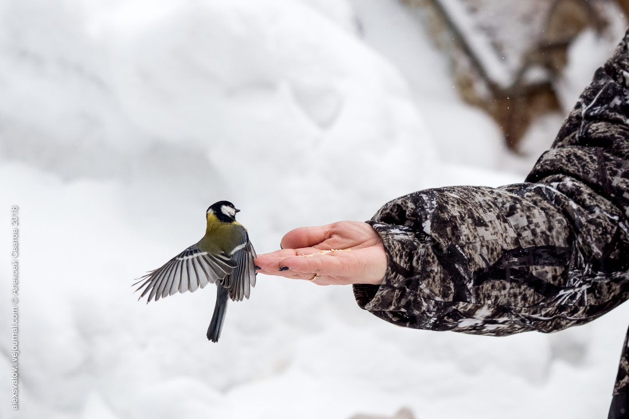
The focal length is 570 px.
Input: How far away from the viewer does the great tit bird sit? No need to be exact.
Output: Approximately 70 centimetres
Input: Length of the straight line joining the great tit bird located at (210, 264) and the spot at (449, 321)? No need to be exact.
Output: Approximately 31 centimetres
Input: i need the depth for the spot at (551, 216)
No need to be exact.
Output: Approximately 75 centimetres
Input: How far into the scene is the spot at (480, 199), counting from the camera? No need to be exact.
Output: Approximately 75 centimetres
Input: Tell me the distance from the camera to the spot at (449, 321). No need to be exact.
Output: Approximately 72 centimetres
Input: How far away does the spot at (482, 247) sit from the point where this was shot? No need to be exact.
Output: Approximately 72 centimetres
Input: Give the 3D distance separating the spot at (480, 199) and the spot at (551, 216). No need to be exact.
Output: Approximately 10 centimetres
